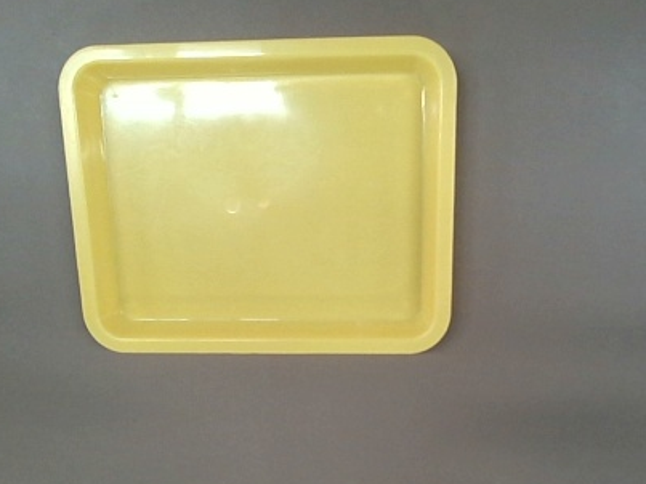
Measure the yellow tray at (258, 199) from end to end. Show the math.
Physical size ≈ 33.4 cm
Endpoints: (69, 194), (454, 194)
Apparent size = 454 - 69 = 385 px
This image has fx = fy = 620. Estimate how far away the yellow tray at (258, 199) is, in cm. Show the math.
Depth = focal length × physical size / apparent size = 620 × 33.4 / 385 = 53.8 cm
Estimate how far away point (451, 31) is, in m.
0.51
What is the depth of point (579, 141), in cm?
52.6
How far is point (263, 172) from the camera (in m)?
0.55
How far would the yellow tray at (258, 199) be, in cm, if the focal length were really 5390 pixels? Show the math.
Depth = focal length × physical size / apparent size = 5390 × 33.4 / 385 = 467.6 cm
